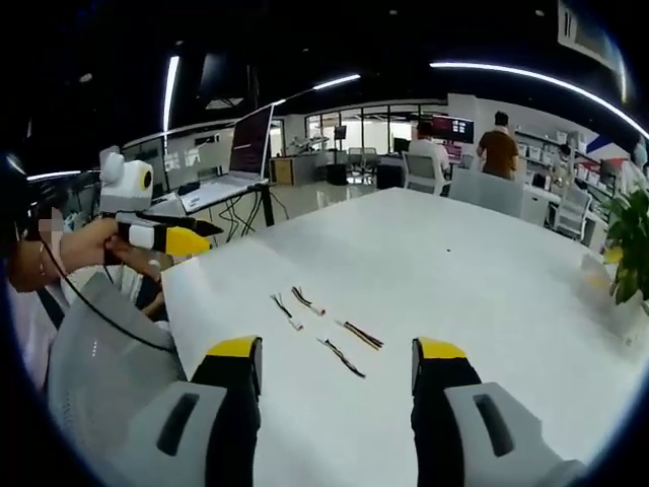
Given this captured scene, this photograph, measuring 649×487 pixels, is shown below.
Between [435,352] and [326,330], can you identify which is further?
[326,330]

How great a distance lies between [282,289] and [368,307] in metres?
0.165

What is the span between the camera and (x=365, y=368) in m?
0.242

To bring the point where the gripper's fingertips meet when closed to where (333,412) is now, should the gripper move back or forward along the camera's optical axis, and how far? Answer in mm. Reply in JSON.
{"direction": "forward", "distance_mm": 61}

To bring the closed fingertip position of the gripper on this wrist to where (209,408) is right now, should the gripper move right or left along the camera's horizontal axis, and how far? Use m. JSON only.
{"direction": "left", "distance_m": 0.051}

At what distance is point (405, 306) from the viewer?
0.341 m

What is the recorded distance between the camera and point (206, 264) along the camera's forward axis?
48.7 centimetres

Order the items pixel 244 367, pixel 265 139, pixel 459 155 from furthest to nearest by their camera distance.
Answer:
1. pixel 459 155
2. pixel 265 139
3. pixel 244 367

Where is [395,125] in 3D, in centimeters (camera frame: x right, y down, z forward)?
(177.3, -339.0, 506.1)

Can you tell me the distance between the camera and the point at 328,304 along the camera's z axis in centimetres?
35.8

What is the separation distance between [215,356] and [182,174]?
19.938 feet

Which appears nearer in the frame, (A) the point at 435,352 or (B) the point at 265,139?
(A) the point at 435,352

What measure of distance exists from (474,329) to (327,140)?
5.967 meters

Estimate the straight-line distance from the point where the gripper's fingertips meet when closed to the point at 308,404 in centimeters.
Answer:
14.9

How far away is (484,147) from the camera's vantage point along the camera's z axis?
2.261 meters

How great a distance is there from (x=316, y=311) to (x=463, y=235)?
20.82 inches

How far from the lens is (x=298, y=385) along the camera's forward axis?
0.223 m

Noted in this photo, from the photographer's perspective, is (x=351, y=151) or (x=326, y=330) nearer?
(x=326, y=330)

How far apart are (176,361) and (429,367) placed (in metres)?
0.348

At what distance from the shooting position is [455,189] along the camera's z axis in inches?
47.61

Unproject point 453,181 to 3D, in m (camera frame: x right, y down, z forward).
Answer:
(0.810, -0.444, 1.214)

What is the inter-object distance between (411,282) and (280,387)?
0.303 m

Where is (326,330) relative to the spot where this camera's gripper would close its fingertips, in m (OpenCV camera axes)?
(-0.020, 0.069, 0.179)

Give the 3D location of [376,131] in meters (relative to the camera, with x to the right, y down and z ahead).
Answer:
(1.265, -3.285, 5.334)

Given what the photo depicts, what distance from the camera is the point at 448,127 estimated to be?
351.8 cm

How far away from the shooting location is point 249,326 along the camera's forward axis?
312 mm

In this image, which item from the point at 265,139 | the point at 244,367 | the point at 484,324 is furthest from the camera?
the point at 265,139
